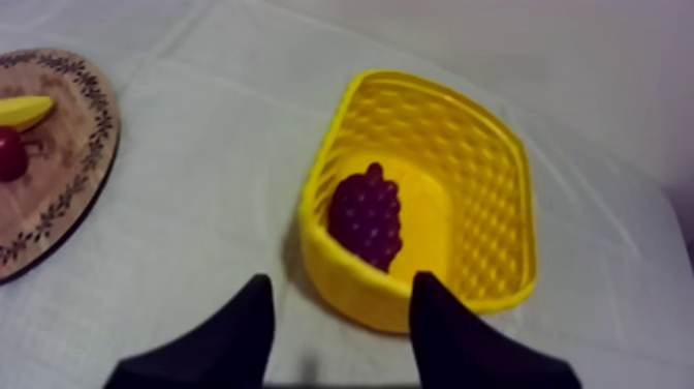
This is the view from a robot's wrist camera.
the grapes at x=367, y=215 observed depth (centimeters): 31.3
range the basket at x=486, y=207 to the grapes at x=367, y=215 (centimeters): 12.9
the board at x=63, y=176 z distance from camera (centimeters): 28.9
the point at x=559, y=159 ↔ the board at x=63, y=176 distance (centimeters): 61.8
